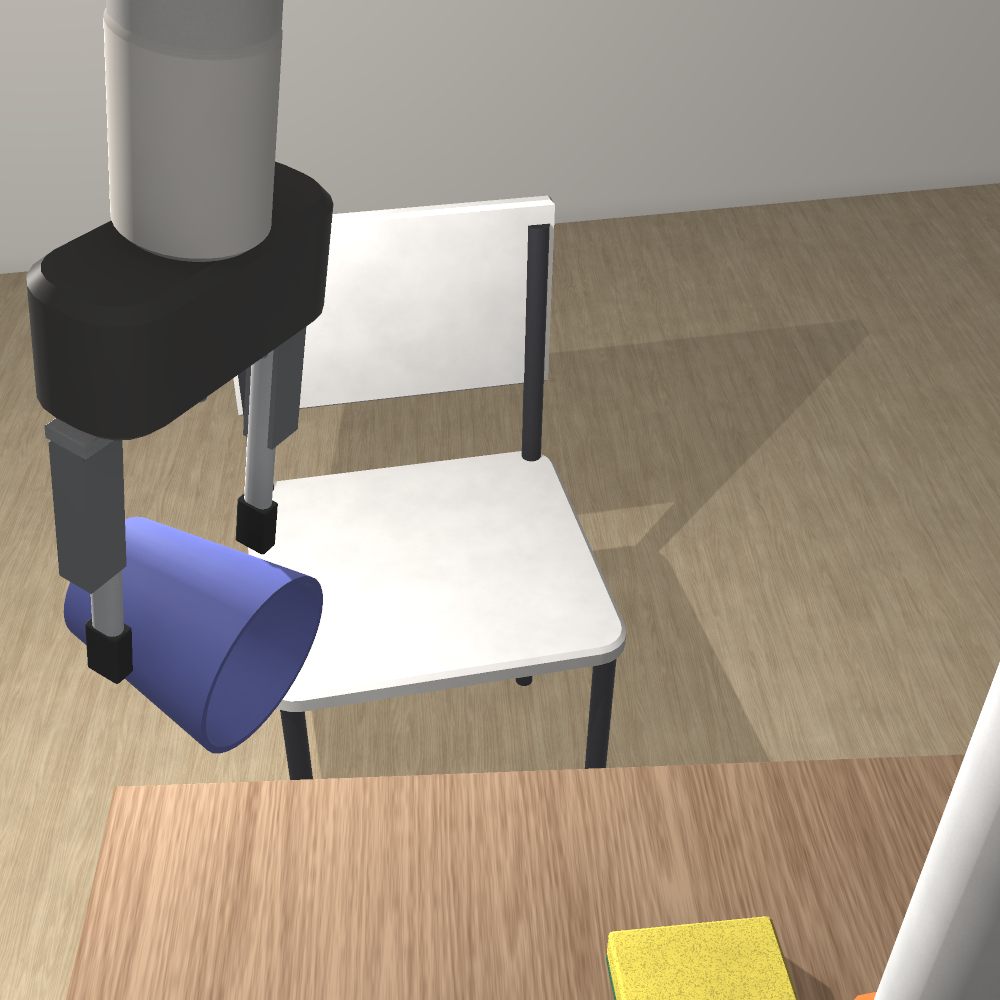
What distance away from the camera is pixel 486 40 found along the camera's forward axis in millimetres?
3090

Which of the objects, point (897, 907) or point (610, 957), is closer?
point (610, 957)

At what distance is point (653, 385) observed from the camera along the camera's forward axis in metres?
2.801

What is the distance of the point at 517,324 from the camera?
1665mm

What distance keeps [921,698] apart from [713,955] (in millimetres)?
1487

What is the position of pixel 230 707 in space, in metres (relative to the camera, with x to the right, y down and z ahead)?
(-0.118, 0.091, 0.549)

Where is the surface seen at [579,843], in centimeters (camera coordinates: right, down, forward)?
(5.0, 21.4, 78.5)

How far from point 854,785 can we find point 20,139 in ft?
9.074

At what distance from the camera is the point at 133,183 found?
37.8 cm

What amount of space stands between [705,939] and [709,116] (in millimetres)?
2963

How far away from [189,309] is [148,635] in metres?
0.164

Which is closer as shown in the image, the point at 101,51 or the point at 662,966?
the point at 662,966

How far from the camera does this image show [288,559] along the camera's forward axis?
5.317 feet

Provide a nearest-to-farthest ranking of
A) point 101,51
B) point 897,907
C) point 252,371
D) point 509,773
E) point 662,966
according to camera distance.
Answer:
point 252,371 → point 662,966 → point 897,907 → point 509,773 → point 101,51

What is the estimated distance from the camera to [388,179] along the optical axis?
325.3cm

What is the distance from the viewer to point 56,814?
1863 mm

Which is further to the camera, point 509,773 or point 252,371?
point 509,773

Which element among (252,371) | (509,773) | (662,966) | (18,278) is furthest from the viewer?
(18,278)

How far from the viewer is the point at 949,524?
2425 millimetres

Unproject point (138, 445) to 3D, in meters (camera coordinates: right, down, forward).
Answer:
(-0.747, -0.113, 2.600)

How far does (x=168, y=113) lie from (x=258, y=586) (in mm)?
203

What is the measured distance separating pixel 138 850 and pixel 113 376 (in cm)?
48.2

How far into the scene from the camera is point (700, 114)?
131.35 inches
